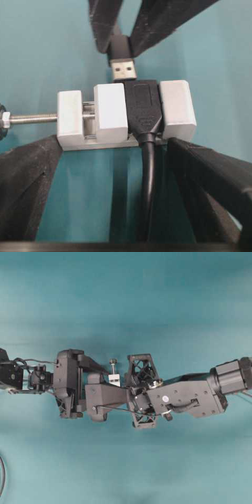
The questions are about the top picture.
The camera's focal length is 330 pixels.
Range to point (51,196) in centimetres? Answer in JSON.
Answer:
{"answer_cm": 16.6}
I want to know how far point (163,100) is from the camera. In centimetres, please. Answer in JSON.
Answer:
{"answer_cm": 16.4}
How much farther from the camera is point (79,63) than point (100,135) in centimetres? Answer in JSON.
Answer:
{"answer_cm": 4.2}
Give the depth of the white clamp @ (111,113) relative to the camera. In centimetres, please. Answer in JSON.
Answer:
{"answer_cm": 15.9}
